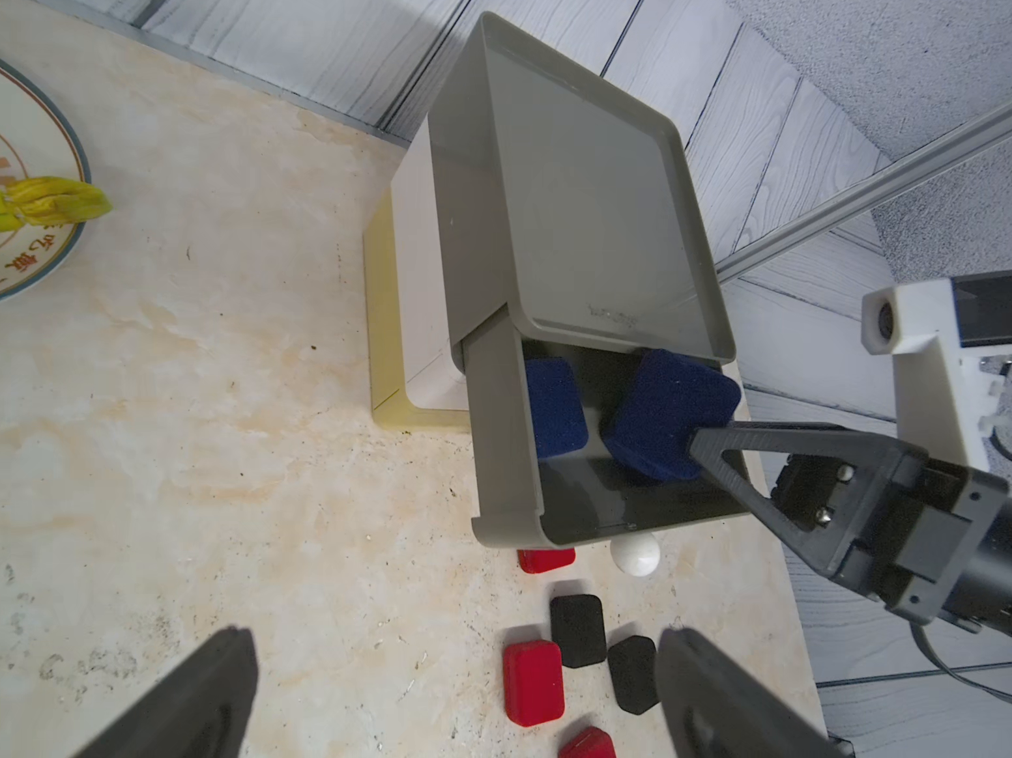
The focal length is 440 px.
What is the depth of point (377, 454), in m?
0.387
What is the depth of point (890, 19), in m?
0.453
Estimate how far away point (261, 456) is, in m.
0.338
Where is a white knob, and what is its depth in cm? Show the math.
Location: (634, 550)
Edge pixels: (611, 554), (660, 554)
Span in pixels = 660 - 611 = 49 px
Actual span ≈ 2.8 cm
Depth = focal length × actual span / span in pixels = 440 × 2.8 / 49 = 25.1 cm
